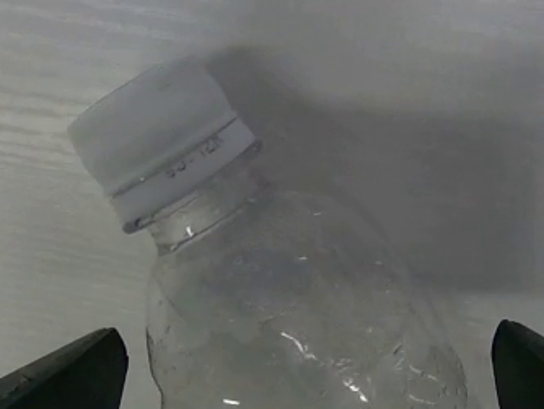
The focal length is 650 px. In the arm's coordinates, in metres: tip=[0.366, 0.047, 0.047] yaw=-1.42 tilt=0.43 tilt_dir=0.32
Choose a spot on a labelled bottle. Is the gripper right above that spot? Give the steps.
Labelled bottle: pixel (307, 370)
Spot straight below the gripper: (307, 335)
Gap right in the picture ≈ 0.001 m
Gap up in the picture ≈ -0.003 m
Picture right, in the arm's axes = (cos(yaw), sin(yaw)) = (cos(-1.42), sin(-1.42)) = (0.150, -0.989)
Picture up, in the arm's axes = (-sin(yaw), cos(yaw)) = (0.989, 0.150)
Move = gap right × picture right + gap up × picture up = 0.001 × (0.150, -0.989) + (-0.003) × (0.989, 0.150) = (-0.003, -0.001) m
Goal = tip + move = (0.366, 0.047) + (-0.003, -0.001) = (0.363, 0.046) m
Distance to move = √((-0.003)² + (-0.001)²) = 0.003 m
Lined up (within 0.02 m)? 0.003 < 0.02, so yes
